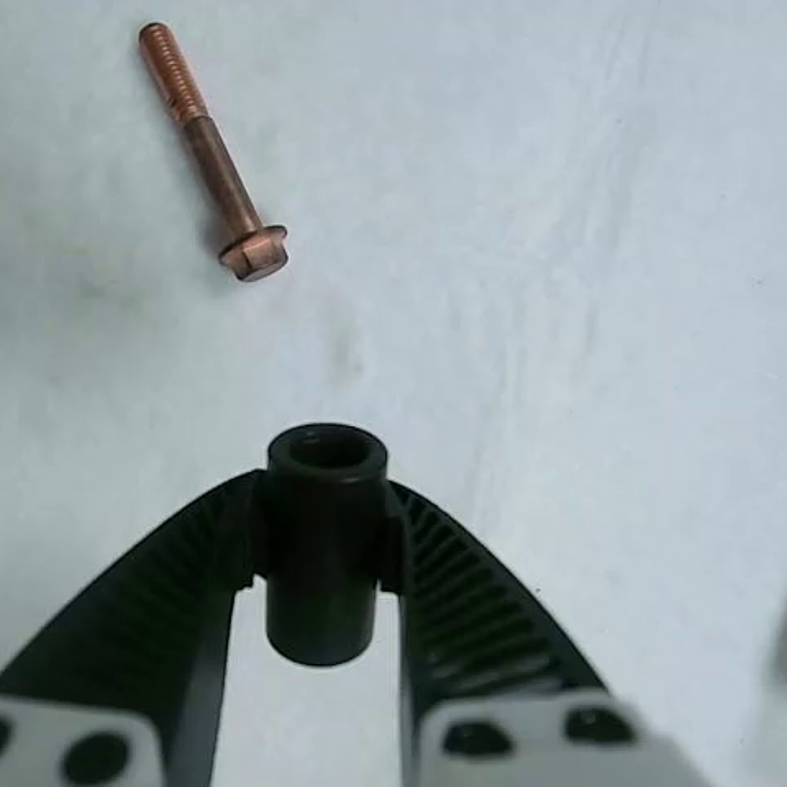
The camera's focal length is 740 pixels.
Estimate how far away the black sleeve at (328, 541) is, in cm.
13.1
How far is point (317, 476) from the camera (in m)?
0.12
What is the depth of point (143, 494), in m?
0.21
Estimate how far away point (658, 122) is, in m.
0.23
